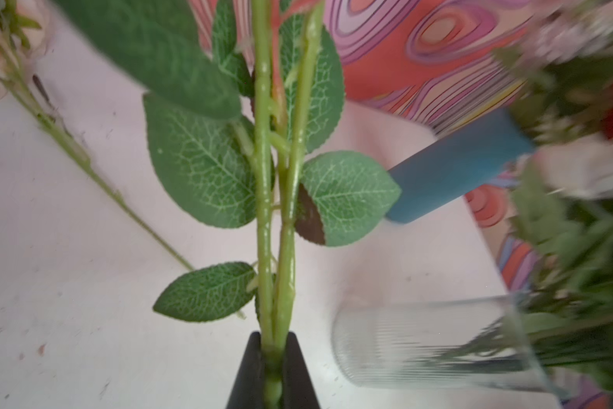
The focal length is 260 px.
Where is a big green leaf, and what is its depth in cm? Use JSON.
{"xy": [206, 294], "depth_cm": 9.6}
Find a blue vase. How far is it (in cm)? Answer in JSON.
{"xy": [444, 171], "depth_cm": 39.2}
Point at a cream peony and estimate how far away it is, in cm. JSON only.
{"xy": [565, 163], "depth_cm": 18.4}
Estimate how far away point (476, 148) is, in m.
0.359
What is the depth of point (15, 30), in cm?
28.5
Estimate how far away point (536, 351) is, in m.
0.199
